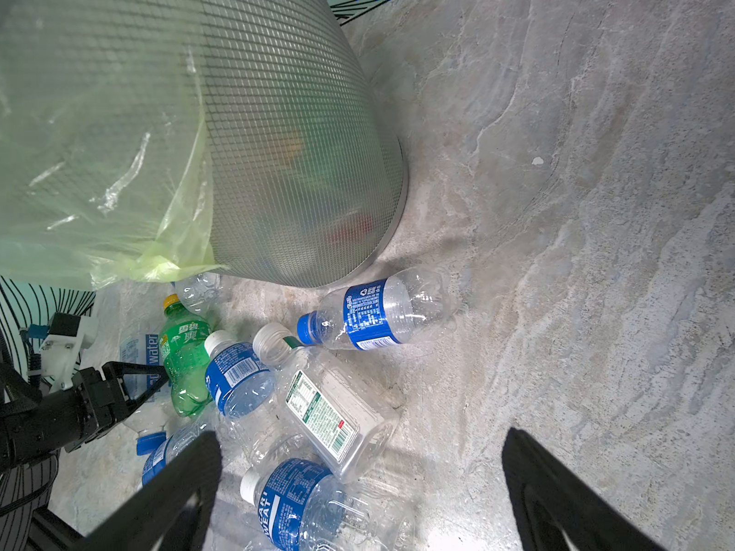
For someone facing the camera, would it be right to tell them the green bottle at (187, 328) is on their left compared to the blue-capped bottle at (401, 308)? no
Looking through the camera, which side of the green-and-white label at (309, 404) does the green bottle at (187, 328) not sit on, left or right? right
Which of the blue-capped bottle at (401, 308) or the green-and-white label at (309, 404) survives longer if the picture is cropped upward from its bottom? the blue-capped bottle
